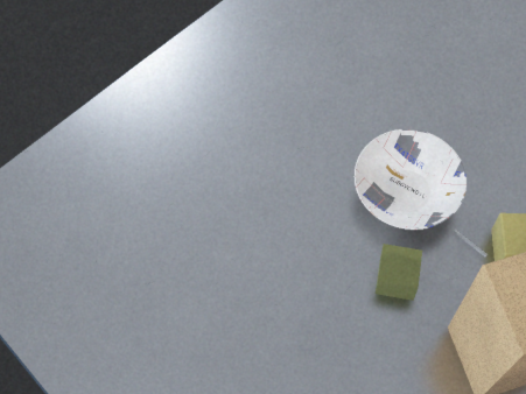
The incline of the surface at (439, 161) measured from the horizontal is 45 degrees.
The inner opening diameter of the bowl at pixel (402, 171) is 10.1 cm.
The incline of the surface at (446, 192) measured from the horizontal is 45 degrees.
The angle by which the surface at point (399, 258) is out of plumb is 90 degrees.
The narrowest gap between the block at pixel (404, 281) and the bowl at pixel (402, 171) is 1.8 cm.
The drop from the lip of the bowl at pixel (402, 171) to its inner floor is 2.9 cm.
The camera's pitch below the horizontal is 65 degrees.
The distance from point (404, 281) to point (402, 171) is 12.5 cm.
